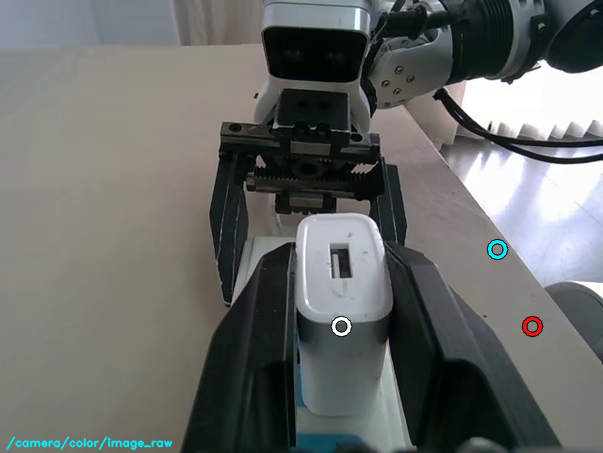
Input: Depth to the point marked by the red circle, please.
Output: 180 millimetres
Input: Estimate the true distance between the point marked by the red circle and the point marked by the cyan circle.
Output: 52 millimetres
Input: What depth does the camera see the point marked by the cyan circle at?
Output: 217 millimetres
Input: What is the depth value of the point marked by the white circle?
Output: 80 millimetres
